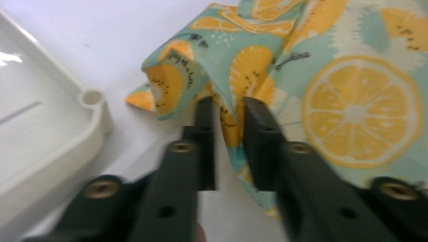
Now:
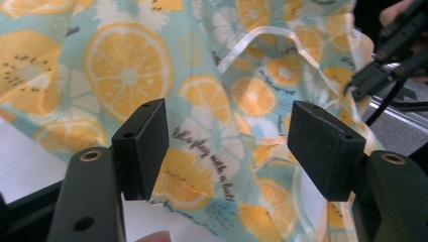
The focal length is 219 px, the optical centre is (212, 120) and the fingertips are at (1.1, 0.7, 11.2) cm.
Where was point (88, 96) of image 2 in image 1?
[294, 126]
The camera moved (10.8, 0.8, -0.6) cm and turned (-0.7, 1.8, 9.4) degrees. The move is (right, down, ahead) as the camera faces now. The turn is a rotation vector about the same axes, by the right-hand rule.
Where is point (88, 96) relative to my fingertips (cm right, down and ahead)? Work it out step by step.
Match in image 1: (294, 126)
Lens distortion: small
Corrected for the turn = (294, 126) rotated by (0.7, -1.8, -9.4) degrees = (286, 111)
Shift in x = 286 - 88 = 198 px
Pixels from centre = 286 - 212 = 74 px
Depth = (focal length * move right - pixels from centre * move ahead) / shift = (219 * 10.8 - 74 * (-0.6)) / 198 = (2365.2 - (-44.4)) / 198 = 2409.6 / 198 = 12.2 cm
Right of the camera = (x - centre x) * depth / focal length = (88 - 212) * 12.2 / 219 = -6.9 cm
Down from the camera = (y - centre y) * depth / focal length = (96 - 120) * 12.2 / 219 = -1.3 cm
From the fingertips = (right, down, depth) - fingertips = (-6.9, -1.3, 12.2) - (1.1, 0.7, 11.2) = (-8.0, -2.0, 1.0) cm
Is that point where the fingertips would close? no
